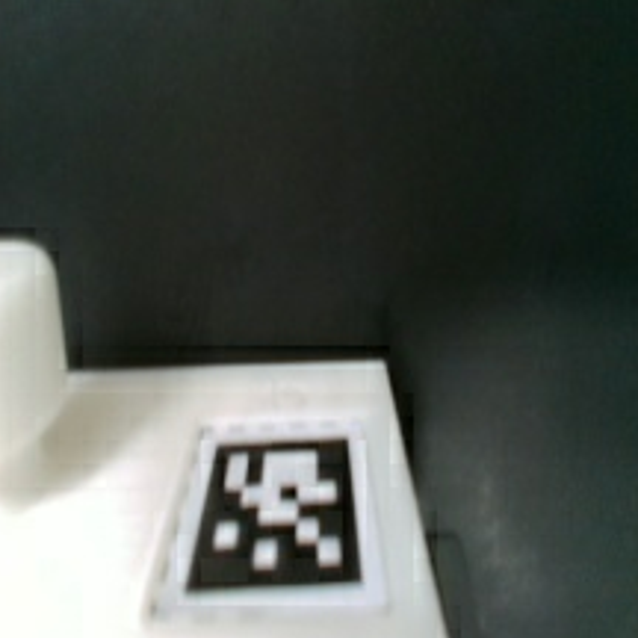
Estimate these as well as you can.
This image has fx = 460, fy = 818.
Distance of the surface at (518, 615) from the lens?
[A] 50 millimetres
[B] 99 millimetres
B
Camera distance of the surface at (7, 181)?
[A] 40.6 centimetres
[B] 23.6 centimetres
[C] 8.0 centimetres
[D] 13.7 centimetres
C
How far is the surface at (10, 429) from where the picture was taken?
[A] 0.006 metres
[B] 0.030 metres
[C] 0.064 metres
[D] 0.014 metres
C
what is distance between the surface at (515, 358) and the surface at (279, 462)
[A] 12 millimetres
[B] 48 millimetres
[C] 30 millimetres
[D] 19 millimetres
B
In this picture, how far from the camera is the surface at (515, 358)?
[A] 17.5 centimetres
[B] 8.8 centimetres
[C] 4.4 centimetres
B
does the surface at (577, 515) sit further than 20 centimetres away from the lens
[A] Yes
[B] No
B
